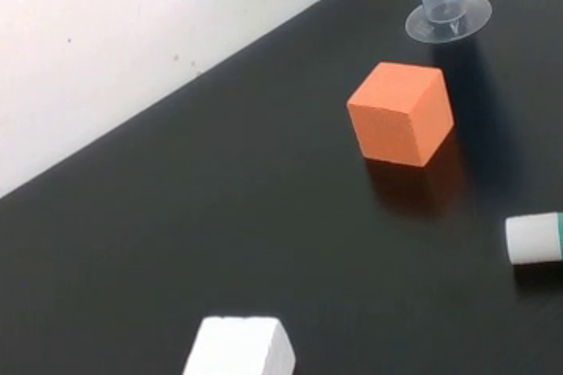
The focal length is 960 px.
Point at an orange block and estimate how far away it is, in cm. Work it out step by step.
Location: (401, 111)
Edge pixels: (394, 161), (406, 64)
Apparent size = sqrt((406 - 394)^2 + (161 - 64)^2) = 98 px
Real size ≈ 5.0 cm
Distance = focal length * real size / apparent size = 960 * 5.0 / 98 = 49.0 cm
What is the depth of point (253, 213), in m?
0.506
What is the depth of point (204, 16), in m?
0.625
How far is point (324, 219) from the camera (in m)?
0.485
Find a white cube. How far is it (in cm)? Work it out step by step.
Location: (240, 367)
Edge pixels: (185, 368), (292, 372)
Apparent size = sqrt((292 - 185)^2 + (372 - 368)^2) = 107 px
Real size ≈ 4.5 cm
Distance = focal length * real size / apparent size = 960 * 4.5 / 107 = 40.4 cm
